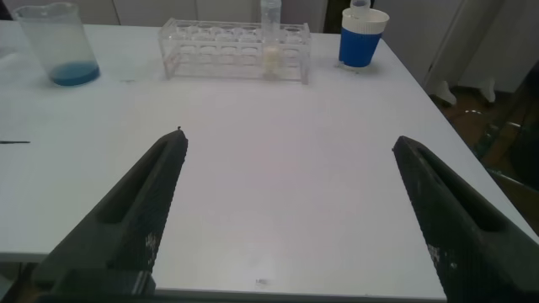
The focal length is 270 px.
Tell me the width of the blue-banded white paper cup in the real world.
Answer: 6.4 centimeters
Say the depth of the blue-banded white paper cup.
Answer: 44.7 centimeters
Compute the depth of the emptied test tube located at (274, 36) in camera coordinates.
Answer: 43.4 centimeters
